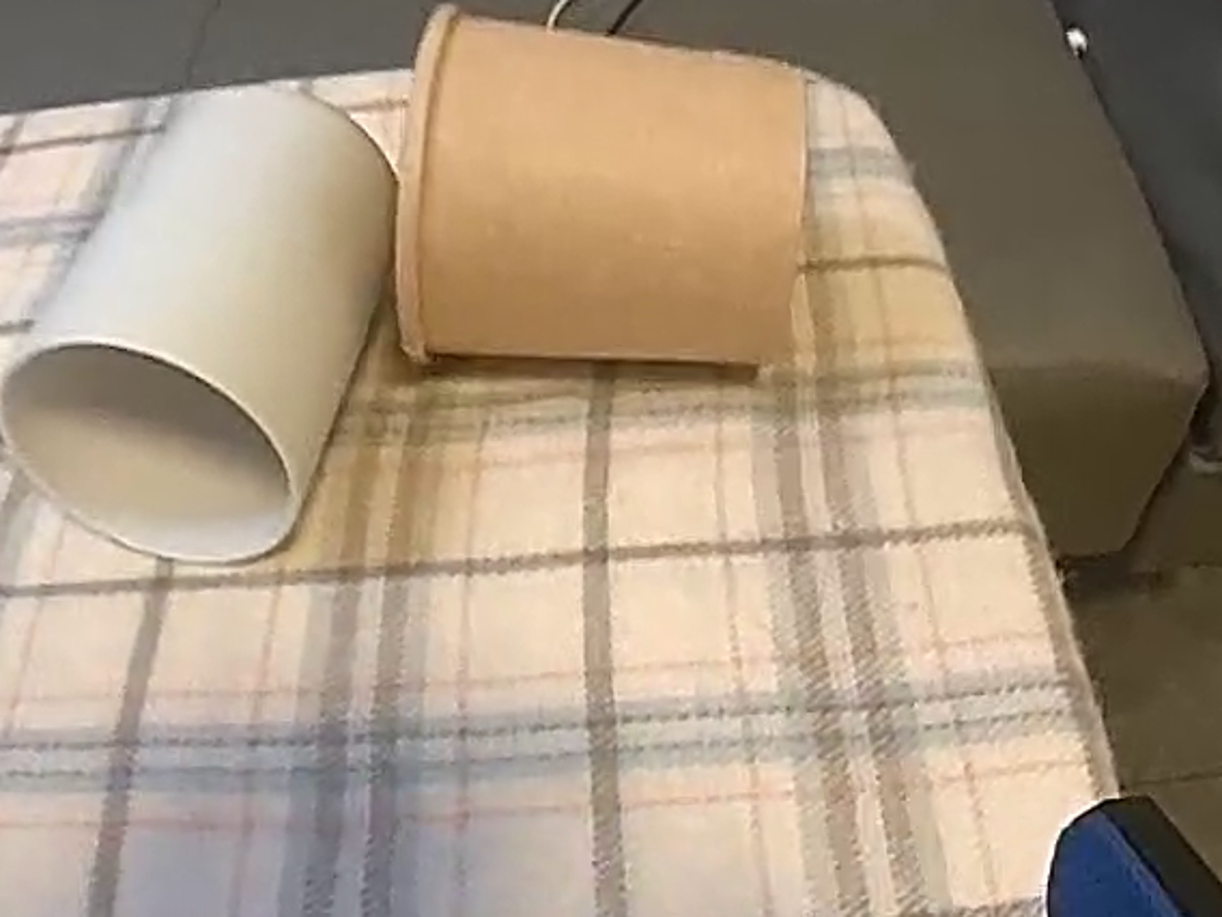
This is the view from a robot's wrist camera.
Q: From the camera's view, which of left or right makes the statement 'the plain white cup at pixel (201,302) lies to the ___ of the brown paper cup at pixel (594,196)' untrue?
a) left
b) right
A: b) right
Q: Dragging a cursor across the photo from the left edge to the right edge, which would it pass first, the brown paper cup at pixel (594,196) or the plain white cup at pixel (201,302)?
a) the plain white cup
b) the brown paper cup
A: a) the plain white cup
